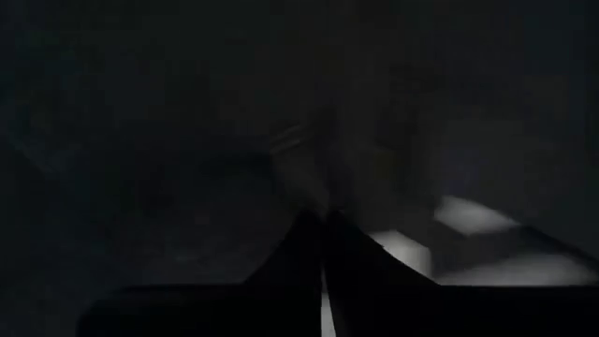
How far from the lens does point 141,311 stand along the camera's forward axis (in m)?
0.036

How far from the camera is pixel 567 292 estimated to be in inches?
1.44

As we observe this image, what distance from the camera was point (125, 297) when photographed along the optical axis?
1.44 inches

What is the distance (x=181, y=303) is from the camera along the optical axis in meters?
0.036

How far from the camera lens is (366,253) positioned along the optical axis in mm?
72
